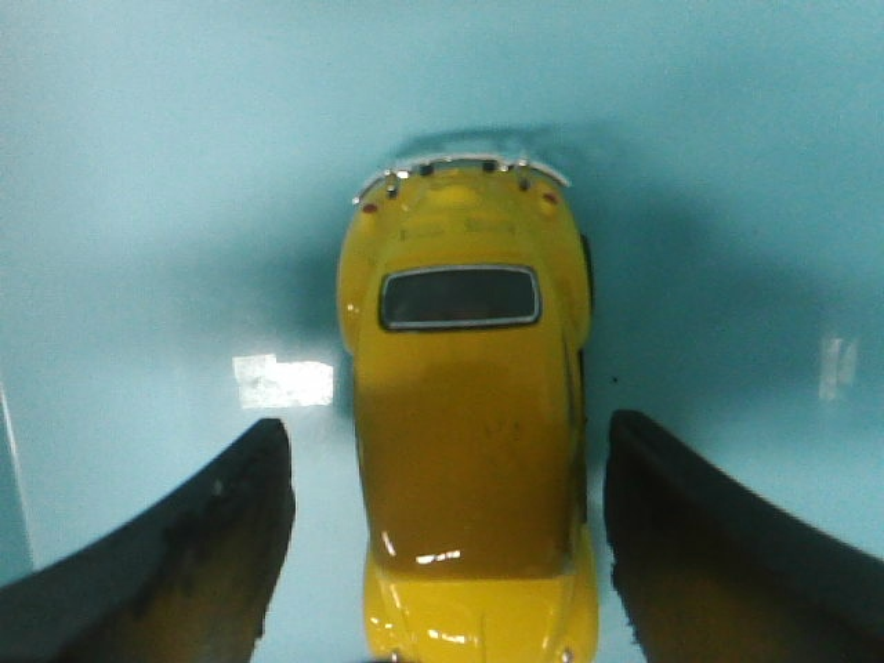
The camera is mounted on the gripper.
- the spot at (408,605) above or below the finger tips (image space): Below.
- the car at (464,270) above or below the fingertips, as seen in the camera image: Above.
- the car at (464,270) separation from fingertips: 4.0 centimeters.
